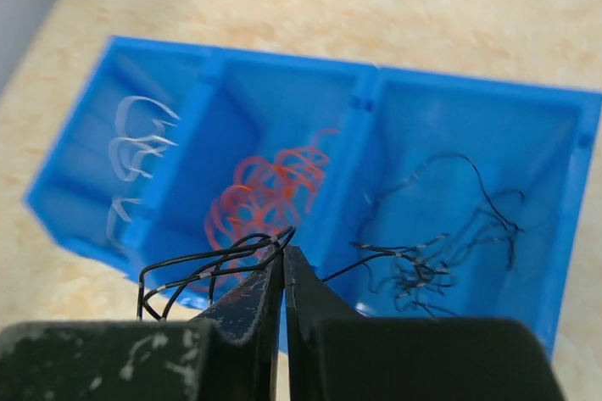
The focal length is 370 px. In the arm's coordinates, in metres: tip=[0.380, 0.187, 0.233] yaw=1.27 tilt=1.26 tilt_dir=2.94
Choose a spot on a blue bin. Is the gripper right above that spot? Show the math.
Blue bin: pixel (185, 108)
Where the gripper would land: (357, 304)
Offset right in the image ≈ -0.133 m
Offset up in the image ≈ 0.168 m
Image right, in the arm's axes = (cos(yaw), sin(yaw)) = (cos(1.27), sin(1.27)) = (0.296, 0.955)
Image up, in the arm's axes = (-sin(yaw), cos(yaw)) = (-0.955, 0.296)
Move = offset right · image right + offset up · image up = -0.133 · (0.296, 0.955) + 0.168 · (-0.955, 0.296) = (-0.200, -0.077) m
Target = tip + move = (0.380, 0.187) + (-0.200, -0.077) = (0.180, 0.110) m
Length of the move = √((-0.200)² + (-0.077)²) = 0.214 m
Lined up (within 0.02 m)? 0.214 ≥ 0.02, so no
